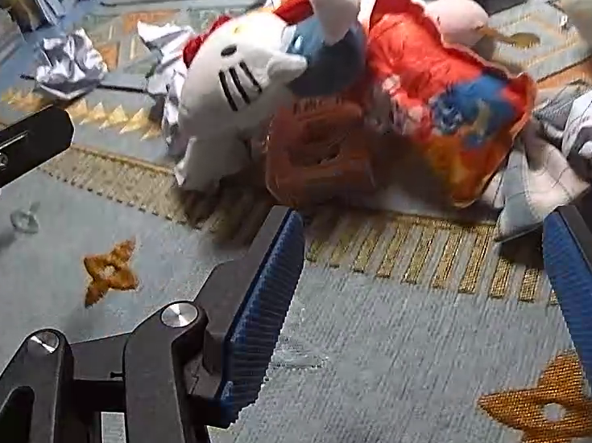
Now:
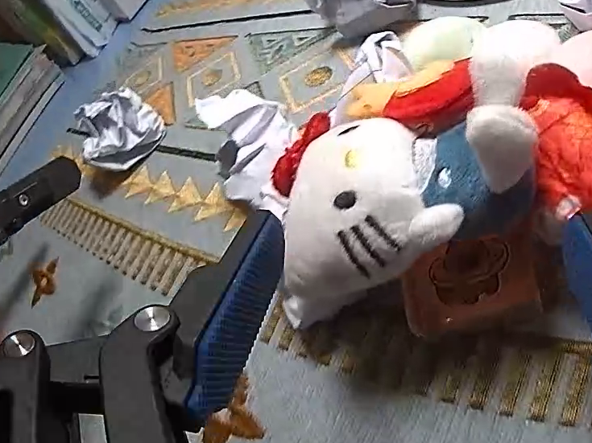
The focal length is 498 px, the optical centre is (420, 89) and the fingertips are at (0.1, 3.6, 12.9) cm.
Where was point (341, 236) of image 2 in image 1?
[221, 74]
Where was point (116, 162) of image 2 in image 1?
[62, 91]
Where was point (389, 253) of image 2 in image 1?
[252, 91]
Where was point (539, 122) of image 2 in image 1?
[380, 28]
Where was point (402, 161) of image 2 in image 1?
[274, 36]
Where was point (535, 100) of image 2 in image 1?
[380, 16]
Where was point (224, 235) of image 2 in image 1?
[142, 142]
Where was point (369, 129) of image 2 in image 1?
[256, 17]
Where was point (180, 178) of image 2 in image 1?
[112, 105]
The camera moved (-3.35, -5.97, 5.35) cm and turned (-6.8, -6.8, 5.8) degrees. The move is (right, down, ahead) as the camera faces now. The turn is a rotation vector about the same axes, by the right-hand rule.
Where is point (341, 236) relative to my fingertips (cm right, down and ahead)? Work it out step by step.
Same point in image 1: (221, 74)
Lens distortion: small
Without the rotation = (221, 74) rotated by (6.8, 6.8, -5.8) degrees = (282, 33)
Parallax in y = 33 - 236 = -203 px
Pixels from centre = 33 - 89 = -56 px
Depth = (focal length * move down - pixels from centre * move ahead) / parallax = (498 * (-5.97) - (-56) * 5.35) / (-203) = (-2973.06 - (-299.6)) / (-203) = -2673.46 / (-203) = 13.2 cm
Right of the camera: about -2.2 cm
Down from the camera: about 4.1 cm
From the fingertips = (right, down, depth) - fingertips = (-2.2, 4.1, 13.2) - (0.1, 3.6, 12.9) = (-2.3, 0.5, 0.3) cm
Is that point where the fingertips would close? maybe
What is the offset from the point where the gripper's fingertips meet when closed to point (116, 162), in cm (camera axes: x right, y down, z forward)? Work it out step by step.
Same point in image 1: (62, 91)
Lens distortion: noticeable, but triangulation still works here
Without the rotation = (62, 91) rotated by (6.8, 6.8, -5.8) degrees = (143, 65)
Parallax in y = 65 - 162 = -97 px
Pixels from centre = 65 - 89 = -24 px
Depth = (focal length * move down - pixels from centre * move ahead) / parallax = (498 * (-5.97) - (-24) * 5.35) / (-97) = (-2973.06 - (-128.4)) / (-97) = -2844.66 / (-97) = 29.3 cm
Right of the camera: about -20.8 cm
Down from the camera: about 5.0 cm
From the fingertips = (right, down, depth) - fingertips = (-20.8, 5.0, 29.3) - (0.1, 3.6, 12.9) = (-20.9, 1.4, 16.4) cm
Is that point where the fingertips would close? no
